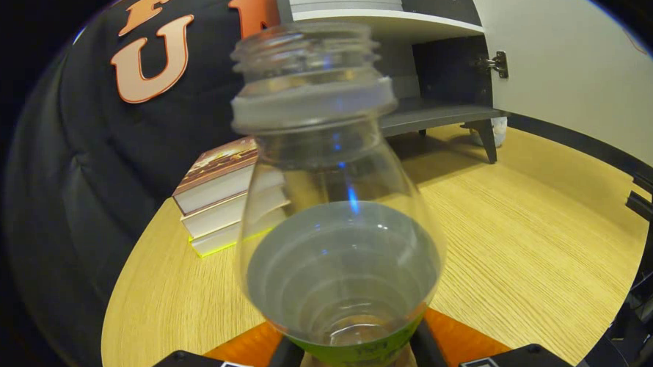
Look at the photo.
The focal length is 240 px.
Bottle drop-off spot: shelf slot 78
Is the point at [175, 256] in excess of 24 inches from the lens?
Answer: no
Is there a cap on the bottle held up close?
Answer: No, it's open.
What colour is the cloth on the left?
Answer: Black
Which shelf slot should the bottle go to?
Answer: The bottle should go to shelf slot 78.
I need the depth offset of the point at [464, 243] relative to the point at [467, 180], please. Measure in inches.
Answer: -4.9
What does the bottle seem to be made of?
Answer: It seems to be made of clear plastic.
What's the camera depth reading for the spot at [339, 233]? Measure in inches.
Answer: 2.5
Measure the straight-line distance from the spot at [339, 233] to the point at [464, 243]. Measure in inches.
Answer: 8.9
